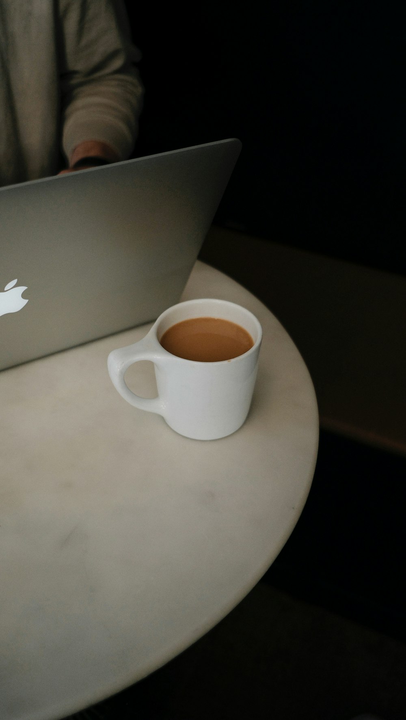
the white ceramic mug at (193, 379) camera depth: 530 millimetres
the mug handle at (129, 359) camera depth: 536 millimetres
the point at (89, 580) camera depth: 496 millimetres
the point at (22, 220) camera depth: 508 millimetres
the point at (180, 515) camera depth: 535 millimetres
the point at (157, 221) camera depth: 579 millimetres
